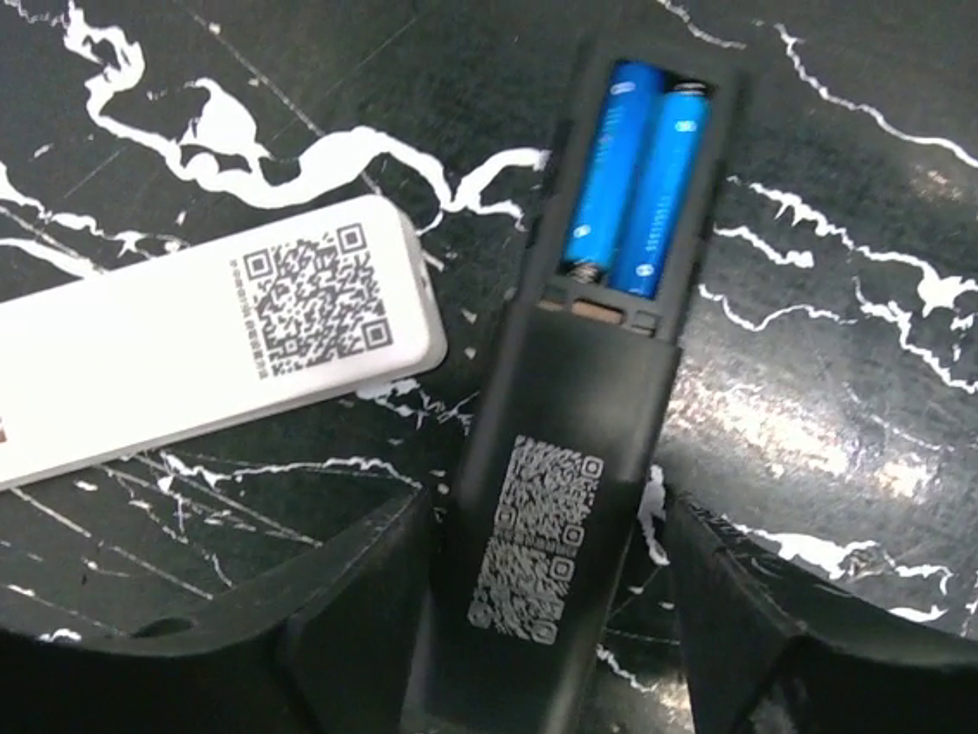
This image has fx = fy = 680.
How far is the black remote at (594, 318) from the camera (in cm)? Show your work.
True size ~ 15.5 cm
Edges: (483, 727), (669, 47)
Size in the image = sqrt((669 - 483)**2 + (727 - 47)**2) = 705 px
Distance from the camera = focal length * true size / size in the image = 680 * 15.5 / 705 = 15.0 cm
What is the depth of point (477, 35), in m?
0.15
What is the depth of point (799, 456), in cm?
15.2
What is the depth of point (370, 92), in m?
0.15
